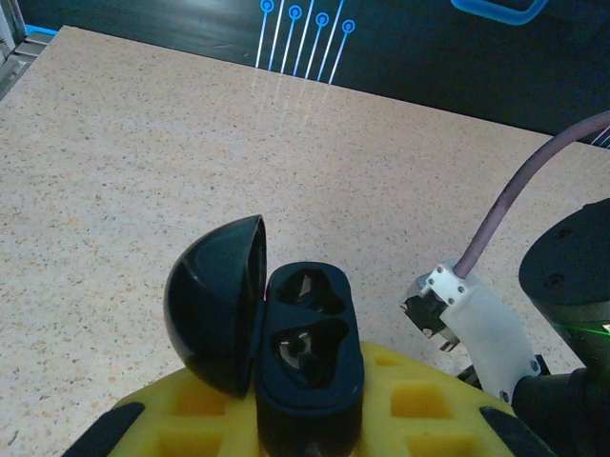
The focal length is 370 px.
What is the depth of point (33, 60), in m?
0.448
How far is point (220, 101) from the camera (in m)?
0.468
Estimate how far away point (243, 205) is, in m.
0.375
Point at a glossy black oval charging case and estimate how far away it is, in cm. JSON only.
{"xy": [297, 335], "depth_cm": 7.6}
